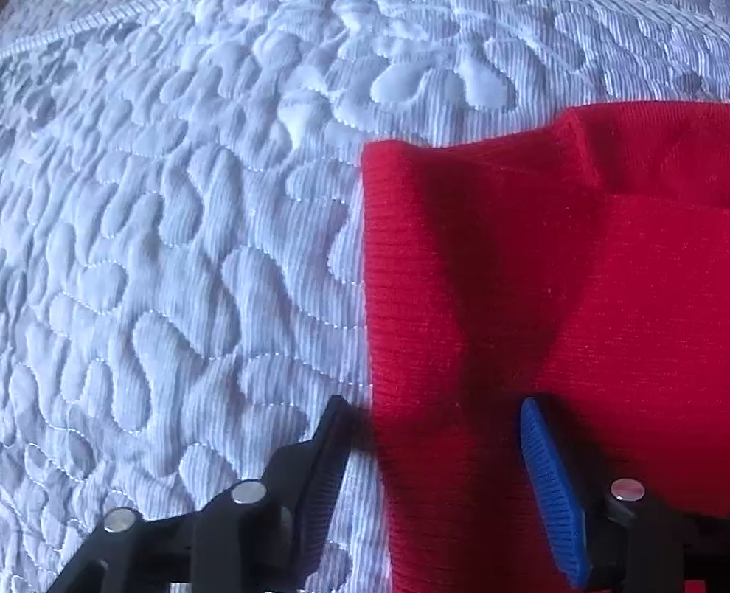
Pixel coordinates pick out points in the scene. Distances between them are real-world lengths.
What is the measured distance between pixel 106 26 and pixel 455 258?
276 mm

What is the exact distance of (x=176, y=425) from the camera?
0.131 metres

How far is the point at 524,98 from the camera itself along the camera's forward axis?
141 millimetres

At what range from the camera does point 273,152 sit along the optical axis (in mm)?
152

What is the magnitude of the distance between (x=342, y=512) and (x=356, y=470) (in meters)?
0.013

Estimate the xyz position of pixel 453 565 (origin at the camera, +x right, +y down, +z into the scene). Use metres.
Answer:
(0.019, 0.065, 0.093)

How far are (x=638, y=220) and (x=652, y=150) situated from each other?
37 millimetres

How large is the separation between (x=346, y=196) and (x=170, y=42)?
0.147 metres

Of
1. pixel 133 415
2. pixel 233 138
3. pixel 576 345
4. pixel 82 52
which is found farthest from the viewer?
pixel 82 52

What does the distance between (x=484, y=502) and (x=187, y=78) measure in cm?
20.0

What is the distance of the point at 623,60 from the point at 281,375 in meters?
0.170

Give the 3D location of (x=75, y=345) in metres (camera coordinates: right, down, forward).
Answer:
(-0.113, 0.019, 0.149)

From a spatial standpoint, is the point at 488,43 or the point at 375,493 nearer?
the point at 375,493

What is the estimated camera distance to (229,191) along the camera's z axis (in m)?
0.150

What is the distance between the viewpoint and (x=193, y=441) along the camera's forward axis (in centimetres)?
12.9

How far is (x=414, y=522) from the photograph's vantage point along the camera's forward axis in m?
0.099

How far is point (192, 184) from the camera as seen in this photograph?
0.156 meters

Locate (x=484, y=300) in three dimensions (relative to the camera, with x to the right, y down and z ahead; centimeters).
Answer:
(2.9, 0.1, 10.7)

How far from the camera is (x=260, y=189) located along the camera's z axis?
148mm

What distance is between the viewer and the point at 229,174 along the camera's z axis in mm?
153

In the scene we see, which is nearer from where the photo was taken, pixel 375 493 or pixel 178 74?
pixel 375 493

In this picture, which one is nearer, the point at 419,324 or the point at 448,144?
the point at 419,324

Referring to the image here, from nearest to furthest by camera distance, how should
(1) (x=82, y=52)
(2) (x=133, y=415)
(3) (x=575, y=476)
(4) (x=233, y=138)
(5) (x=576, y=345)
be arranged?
(3) (x=575, y=476)
(5) (x=576, y=345)
(2) (x=133, y=415)
(4) (x=233, y=138)
(1) (x=82, y=52)
